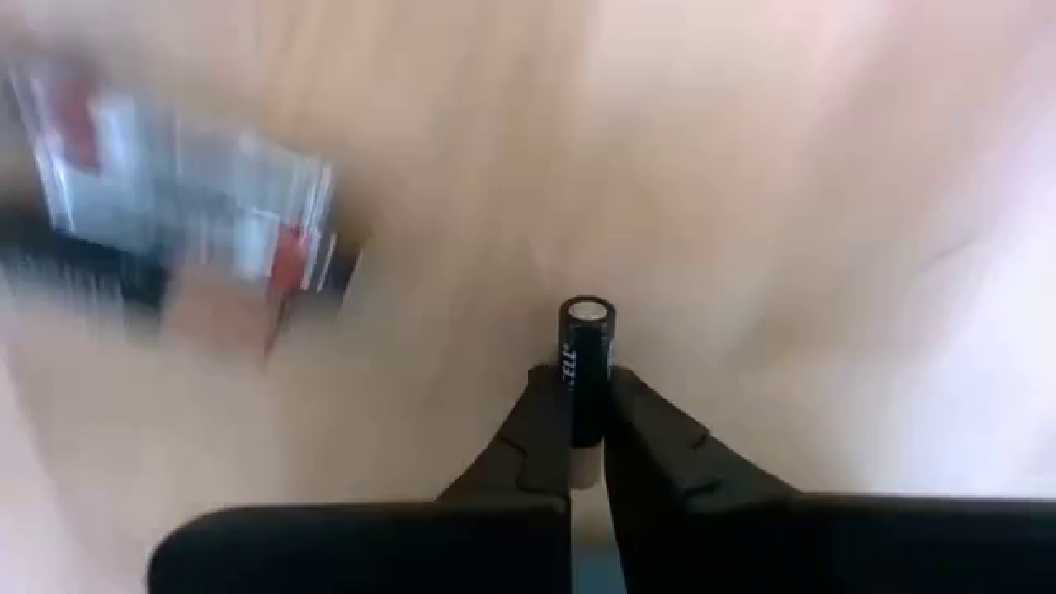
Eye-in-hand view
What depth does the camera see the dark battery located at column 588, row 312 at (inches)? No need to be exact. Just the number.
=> 4
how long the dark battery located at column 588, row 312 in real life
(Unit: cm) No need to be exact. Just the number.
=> 3
